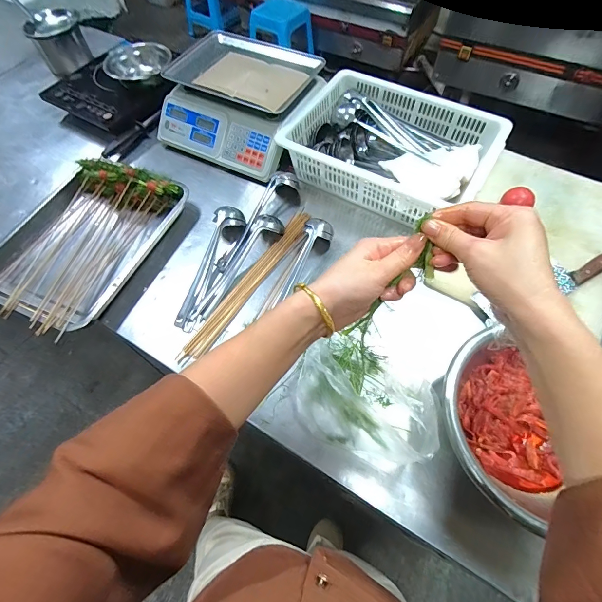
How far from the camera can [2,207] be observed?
817mm

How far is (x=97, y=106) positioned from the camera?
88.4cm

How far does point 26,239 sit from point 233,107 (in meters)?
0.53

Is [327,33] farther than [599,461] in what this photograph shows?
Yes

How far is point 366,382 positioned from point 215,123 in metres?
0.69

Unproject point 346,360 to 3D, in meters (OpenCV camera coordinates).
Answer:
(0.077, 0.100, 0.583)

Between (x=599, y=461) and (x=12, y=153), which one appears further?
(x=12, y=153)

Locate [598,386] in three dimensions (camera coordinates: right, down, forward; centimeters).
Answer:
(19.6, 5.6, 22.7)

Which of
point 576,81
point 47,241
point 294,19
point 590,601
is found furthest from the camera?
point 294,19

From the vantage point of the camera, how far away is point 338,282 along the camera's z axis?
11.81 inches

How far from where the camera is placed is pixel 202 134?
0.84 meters

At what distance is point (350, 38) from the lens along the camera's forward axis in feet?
6.82

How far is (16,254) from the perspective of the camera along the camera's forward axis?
696 mm

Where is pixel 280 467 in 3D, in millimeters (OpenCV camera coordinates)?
(-71, 587, 1220)

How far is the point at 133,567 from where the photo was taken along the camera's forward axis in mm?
233

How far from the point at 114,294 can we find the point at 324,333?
519 millimetres

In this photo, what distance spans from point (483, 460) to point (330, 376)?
0.27m

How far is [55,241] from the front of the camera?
72.7 cm

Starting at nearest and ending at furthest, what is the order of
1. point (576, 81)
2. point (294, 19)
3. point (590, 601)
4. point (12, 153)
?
point (590, 601)
point (12, 153)
point (576, 81)
point (294, 19)

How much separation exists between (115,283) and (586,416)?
2.295 ft

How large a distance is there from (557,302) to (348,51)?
8.011 ft

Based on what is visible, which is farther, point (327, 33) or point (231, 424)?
point (327, 33)

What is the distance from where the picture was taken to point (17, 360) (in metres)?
1.45
